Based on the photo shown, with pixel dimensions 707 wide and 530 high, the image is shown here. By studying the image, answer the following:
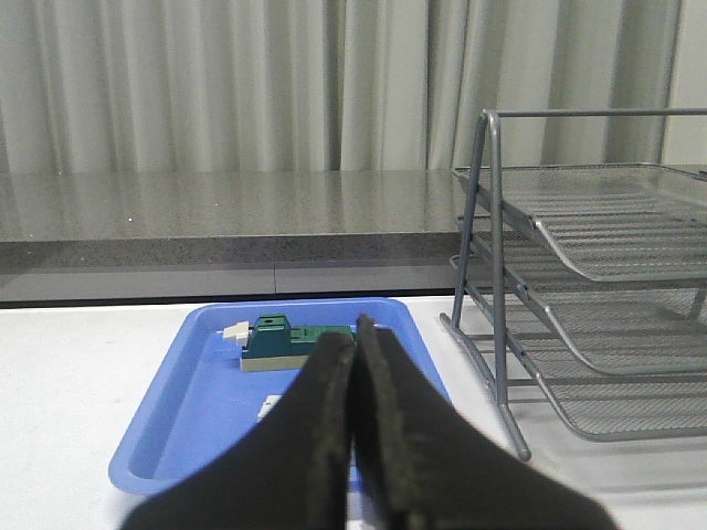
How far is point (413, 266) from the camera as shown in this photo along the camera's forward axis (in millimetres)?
771

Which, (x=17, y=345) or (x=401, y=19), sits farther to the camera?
(x=401, y=19)

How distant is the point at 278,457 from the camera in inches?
2.77

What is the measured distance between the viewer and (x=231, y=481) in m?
0.065

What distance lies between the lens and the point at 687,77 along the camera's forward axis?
1.203 meters

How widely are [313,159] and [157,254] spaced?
58.9cm

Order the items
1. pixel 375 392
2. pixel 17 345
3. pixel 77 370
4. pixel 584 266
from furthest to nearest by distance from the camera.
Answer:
pixel 17 345, pixel 77 370, pixel 584 266, pixel 375 392

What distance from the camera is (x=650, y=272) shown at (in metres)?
0.401

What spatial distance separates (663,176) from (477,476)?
71.4cm

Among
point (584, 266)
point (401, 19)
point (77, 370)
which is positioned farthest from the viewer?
point (401, 19)

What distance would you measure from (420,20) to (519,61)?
240 mm

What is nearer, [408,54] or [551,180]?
[551,180]

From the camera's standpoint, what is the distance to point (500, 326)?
1.591 ft

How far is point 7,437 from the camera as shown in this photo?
47.9 centimetres

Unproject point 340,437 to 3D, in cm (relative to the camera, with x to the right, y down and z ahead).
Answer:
(-0.2, 3.0, 8.3)

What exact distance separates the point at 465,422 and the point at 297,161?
1.250 m

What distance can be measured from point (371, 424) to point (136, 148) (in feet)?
4.337

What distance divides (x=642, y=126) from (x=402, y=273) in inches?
31.58

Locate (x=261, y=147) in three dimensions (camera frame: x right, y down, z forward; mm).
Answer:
(-215, -215, 1254)

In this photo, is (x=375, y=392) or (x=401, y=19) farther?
(x=401, y=19)

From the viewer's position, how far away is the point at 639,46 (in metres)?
1.204

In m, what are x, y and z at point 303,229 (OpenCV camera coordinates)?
(-0.074, -0.016, 0.780)

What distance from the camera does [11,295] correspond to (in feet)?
2.471
